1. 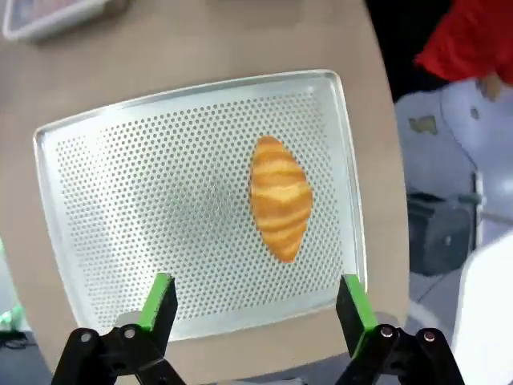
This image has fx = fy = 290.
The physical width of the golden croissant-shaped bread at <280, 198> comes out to 70 mm.
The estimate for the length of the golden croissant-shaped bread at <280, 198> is 139 mm.
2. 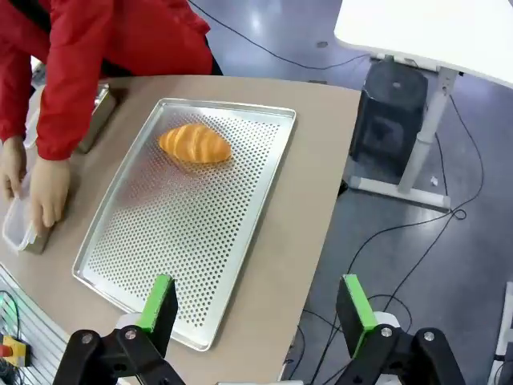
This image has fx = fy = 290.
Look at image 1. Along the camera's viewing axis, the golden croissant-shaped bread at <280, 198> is 305 mm out.
